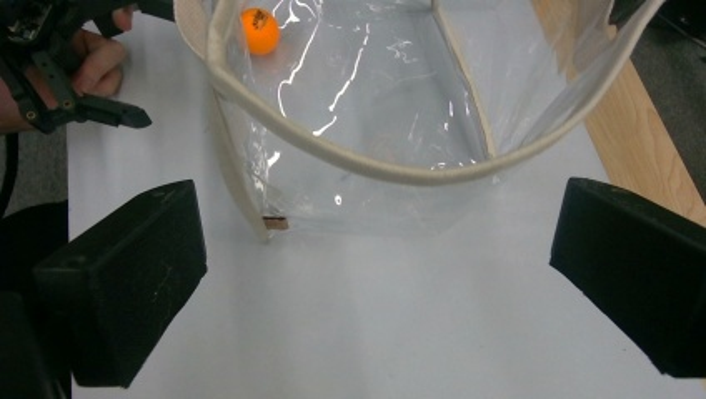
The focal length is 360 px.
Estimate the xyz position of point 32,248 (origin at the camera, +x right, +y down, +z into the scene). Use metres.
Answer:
(-0.385, 0.059, 0.432)

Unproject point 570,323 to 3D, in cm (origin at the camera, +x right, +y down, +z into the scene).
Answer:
(18.6, 10.6, 30.7)

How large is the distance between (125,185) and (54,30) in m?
0.130

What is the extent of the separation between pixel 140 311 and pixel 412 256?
0.890 feet

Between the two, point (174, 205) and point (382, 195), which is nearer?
point (174, 205)

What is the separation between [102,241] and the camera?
6.1 cm

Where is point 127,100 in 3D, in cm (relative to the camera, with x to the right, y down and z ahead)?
(-22.2, -9.7, 35.4)

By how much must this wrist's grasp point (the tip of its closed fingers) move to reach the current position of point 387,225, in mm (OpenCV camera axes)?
(22, 17, 214)

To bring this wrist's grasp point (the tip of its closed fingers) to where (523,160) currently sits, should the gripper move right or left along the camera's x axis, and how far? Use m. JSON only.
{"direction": "right", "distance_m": 0.048}

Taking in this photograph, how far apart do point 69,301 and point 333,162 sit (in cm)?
7.9

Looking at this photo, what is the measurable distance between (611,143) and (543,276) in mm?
174

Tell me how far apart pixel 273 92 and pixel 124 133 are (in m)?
0.148

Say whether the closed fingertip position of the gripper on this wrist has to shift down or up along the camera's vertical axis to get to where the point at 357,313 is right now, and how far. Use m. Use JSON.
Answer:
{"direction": "down", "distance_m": 0.090}

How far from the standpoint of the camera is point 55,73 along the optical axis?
0.821 ft

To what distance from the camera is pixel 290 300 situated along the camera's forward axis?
30.6cm

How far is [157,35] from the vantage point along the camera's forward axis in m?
0.376

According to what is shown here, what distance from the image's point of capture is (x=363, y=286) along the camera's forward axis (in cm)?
31.1

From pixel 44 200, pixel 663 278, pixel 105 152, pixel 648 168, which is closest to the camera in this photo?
pixel 663 278

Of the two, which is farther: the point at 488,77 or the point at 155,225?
the point at 488,77

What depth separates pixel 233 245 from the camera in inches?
12.50

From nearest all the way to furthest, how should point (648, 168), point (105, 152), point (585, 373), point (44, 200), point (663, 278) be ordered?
point (663, 278) → point (585, 373) → point (105, 152) → point (648, 168) → point (44, 200)

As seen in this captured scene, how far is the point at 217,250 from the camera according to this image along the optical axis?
31.6cm

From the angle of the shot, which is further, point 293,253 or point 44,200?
point 44,200

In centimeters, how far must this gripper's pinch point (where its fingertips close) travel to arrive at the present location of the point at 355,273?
21.0

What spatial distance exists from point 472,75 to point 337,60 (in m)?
0.139

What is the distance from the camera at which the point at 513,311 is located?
12.14 inches

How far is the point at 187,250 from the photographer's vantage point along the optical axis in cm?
8.2
